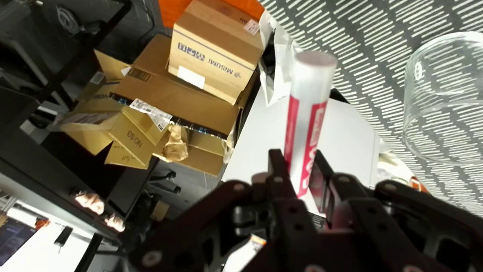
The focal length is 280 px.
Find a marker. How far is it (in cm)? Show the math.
Location: (310, 101)
Endpoints: (287, 118), (321, 126)
Span in the image = √((321 - 287)² + (126 - 118)²) = 35 px
Physical span ≈ 1.6 cm
Depth = focal length × physical span / span in the image = 280 × 1.6 / 35 = 12.8 cm
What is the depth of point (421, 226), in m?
0.109
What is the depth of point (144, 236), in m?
2.542
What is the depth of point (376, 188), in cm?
12.1
